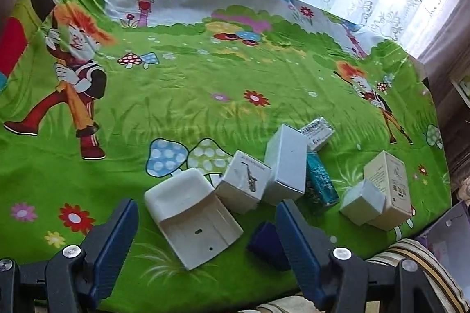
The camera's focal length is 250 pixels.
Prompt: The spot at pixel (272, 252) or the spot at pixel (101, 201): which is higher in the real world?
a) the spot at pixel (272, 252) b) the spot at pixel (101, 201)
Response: a

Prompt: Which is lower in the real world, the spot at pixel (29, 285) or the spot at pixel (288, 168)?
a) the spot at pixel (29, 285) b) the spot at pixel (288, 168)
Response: b

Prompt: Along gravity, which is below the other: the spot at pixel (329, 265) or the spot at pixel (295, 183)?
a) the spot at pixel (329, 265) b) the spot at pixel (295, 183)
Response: b

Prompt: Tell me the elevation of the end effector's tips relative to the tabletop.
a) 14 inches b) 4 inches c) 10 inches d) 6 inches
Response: b

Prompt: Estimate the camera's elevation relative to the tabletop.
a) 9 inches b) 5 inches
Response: a

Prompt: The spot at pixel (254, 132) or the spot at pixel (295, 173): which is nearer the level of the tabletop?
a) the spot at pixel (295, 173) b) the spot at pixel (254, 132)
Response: b

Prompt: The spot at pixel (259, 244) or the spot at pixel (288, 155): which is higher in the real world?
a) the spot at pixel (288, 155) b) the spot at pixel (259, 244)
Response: a

